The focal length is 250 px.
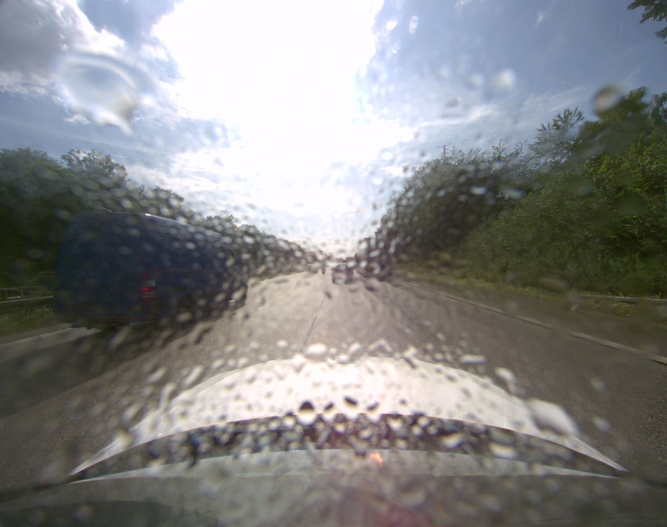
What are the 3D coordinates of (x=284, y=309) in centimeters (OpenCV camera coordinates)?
(-185, 160, 858)

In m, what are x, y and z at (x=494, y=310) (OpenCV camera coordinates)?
(4.90, 1.49, 7.79)

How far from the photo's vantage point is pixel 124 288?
4.37 m

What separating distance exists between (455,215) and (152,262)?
33.4m

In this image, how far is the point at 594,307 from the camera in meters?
7.90

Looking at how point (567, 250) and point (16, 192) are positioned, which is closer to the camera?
point (567, 250)

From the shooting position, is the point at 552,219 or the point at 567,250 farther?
the point at 552,219

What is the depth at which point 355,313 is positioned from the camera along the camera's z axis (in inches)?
308

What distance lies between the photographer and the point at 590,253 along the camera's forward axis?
11.2 meters

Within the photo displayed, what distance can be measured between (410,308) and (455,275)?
58.7 ft

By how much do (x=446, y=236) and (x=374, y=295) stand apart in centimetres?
3100

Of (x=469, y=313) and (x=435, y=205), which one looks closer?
(x=469, y=313)

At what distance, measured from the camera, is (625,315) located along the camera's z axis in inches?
278

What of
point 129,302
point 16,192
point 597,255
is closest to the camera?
point 129,302

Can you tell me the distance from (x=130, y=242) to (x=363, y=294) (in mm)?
9486

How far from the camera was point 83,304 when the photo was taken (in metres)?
4.20

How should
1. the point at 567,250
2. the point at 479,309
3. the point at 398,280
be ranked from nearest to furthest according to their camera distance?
the point at 479,309 → the point at 567,250 → the point at 398,280

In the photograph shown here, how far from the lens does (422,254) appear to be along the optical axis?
41.5m

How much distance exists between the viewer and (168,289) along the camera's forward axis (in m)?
5.47

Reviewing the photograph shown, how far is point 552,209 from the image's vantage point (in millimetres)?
13351

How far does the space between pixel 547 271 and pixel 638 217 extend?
4226mm

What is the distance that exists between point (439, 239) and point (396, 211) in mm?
15858

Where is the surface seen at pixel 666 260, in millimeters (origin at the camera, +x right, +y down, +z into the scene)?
(11410, -59, 8681)
